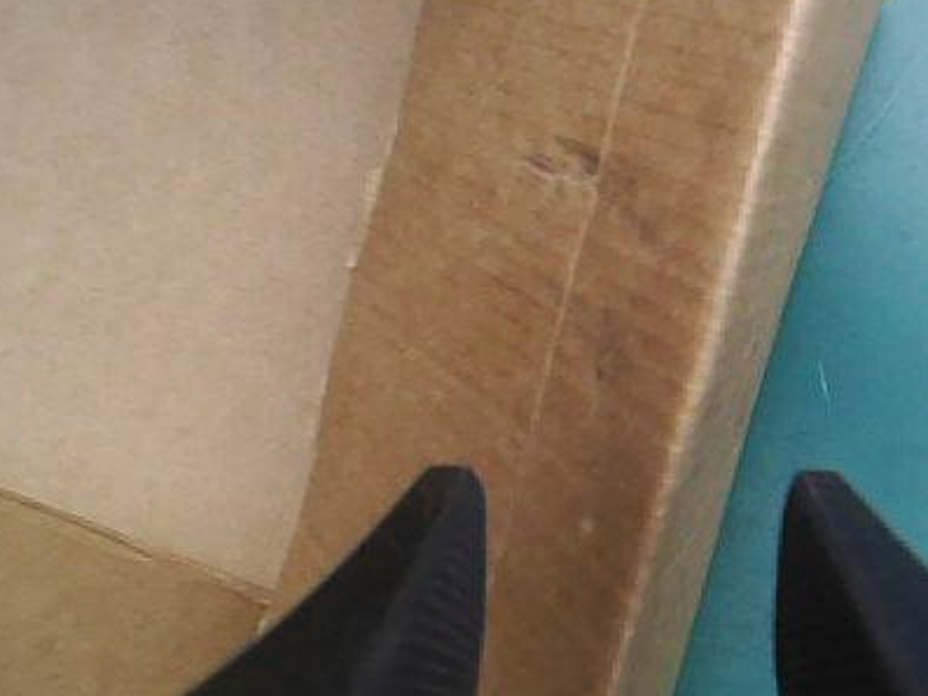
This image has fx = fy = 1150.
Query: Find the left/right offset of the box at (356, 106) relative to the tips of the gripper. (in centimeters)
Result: Left 6.3 cm
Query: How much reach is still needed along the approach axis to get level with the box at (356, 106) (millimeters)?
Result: 161 mm
